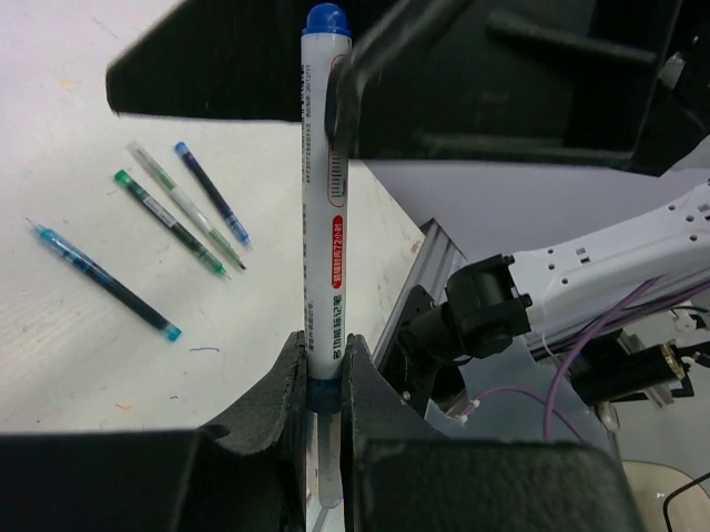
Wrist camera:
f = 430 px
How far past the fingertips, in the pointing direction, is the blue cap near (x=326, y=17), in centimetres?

2.3 cm

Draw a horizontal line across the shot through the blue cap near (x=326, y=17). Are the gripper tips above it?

no

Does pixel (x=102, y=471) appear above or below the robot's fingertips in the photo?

below

